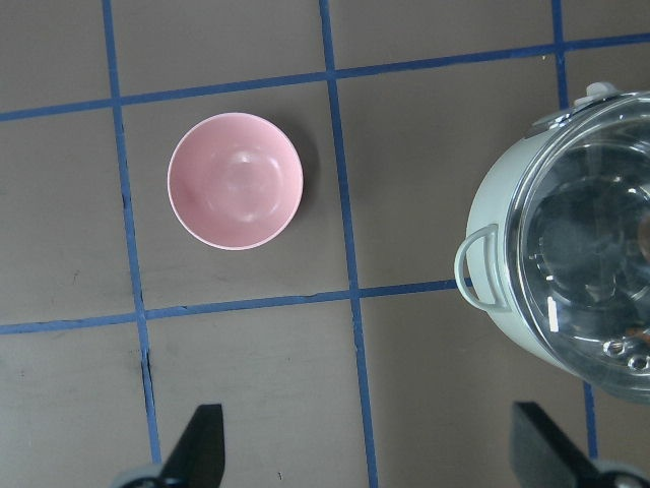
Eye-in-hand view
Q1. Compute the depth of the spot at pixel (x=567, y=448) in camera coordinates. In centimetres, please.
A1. 11.6 centimetres.

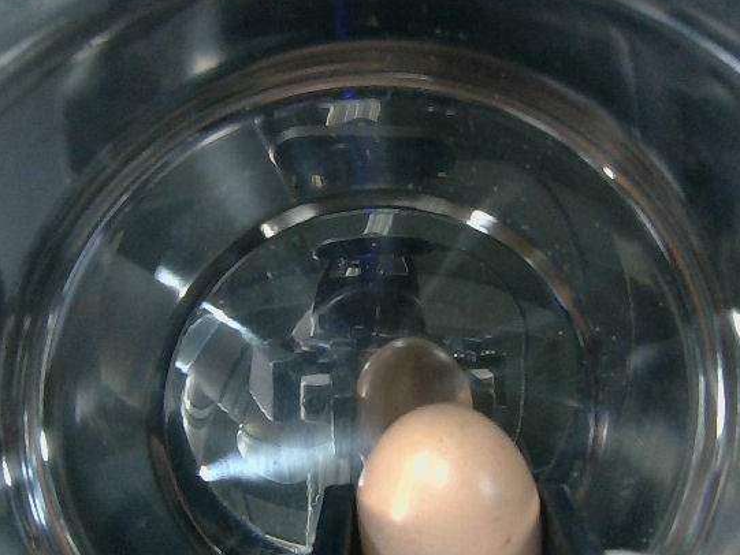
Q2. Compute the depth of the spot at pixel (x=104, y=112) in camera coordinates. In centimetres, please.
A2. 14.5 centimetres.

